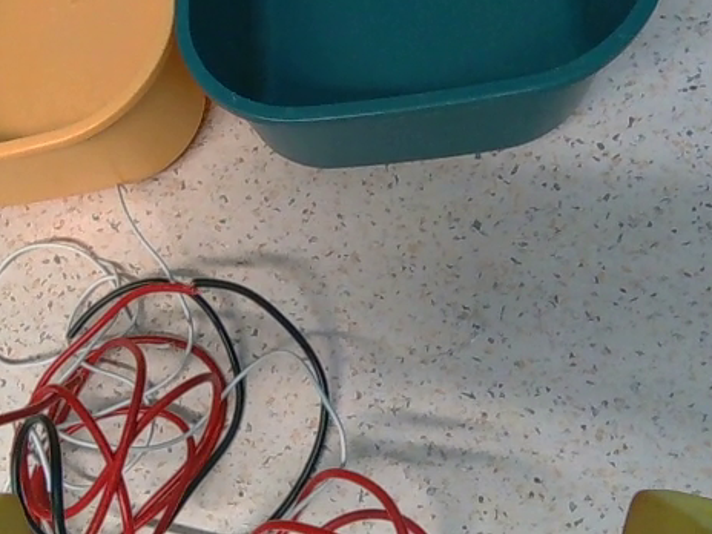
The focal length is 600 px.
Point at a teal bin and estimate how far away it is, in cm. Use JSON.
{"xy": [369, 45], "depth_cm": 26.9}
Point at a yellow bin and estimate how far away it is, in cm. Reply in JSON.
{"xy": [3, 68], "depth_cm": 31.0}
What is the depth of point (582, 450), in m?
0.214
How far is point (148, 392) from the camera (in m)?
0.246
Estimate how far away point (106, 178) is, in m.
0.260
